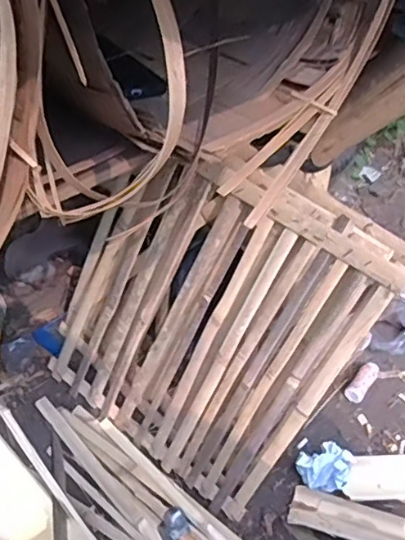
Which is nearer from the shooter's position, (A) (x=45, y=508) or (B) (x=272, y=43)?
(A) (x=45, y=508)

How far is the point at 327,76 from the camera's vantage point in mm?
593

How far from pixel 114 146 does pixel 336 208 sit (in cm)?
38.5

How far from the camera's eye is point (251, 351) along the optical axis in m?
0.890

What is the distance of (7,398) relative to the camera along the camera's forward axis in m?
1.079

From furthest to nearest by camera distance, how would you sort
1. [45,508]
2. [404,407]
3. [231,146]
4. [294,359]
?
[404,407], [294,359], [45,508], [231,146]

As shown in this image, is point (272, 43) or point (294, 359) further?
point (294, 359)

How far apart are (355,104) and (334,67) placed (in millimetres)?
180

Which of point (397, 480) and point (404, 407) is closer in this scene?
point (397, 480)

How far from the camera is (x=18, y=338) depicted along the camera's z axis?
117.5 cm

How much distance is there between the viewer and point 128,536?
2.919 ft

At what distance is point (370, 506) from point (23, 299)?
839mm

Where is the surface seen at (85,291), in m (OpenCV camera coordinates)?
(-0.225, 0.045, 1.112)

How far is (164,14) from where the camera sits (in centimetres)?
34.7

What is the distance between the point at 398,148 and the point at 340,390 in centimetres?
81.9

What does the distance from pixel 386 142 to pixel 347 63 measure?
108.2 centimetres

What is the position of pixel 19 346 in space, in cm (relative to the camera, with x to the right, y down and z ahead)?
(-37.3, 15.8, 116.1)

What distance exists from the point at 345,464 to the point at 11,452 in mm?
583

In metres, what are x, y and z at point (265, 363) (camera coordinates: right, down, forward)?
(0.099, 0.147, 0.877)

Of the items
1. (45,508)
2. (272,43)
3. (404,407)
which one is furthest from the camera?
(404,407)

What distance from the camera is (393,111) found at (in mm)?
740

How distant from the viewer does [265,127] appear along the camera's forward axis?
1.800 feet

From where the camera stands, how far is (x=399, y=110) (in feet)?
2.405
